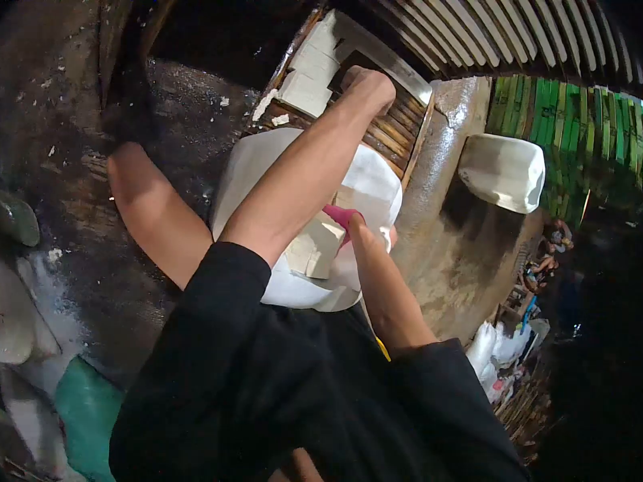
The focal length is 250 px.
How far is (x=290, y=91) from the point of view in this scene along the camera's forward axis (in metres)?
0.552

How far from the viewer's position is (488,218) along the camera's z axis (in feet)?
4.729

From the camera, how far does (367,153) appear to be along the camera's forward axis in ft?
1.198

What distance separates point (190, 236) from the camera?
1.338 feet

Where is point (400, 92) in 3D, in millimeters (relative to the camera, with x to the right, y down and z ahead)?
(293, -532, 742)

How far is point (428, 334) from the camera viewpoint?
25.8cm

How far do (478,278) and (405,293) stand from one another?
5.742ft

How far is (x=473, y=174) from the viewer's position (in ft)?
3.166

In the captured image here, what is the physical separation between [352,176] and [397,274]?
154 millimetres

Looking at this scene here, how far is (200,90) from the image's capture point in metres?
0.506

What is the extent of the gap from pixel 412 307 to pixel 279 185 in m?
0.210

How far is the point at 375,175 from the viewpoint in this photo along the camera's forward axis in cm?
37.2

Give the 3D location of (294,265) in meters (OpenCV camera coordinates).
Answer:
(-0.060, 0.055, 0.558)

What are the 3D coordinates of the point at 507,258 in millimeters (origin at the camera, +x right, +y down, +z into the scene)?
(1812, 163, 1889)

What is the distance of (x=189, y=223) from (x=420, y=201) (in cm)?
86.1

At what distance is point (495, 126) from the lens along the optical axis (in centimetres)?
103.4

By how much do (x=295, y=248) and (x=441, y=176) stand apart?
0.780 metres

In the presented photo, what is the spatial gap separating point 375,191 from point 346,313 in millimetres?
222
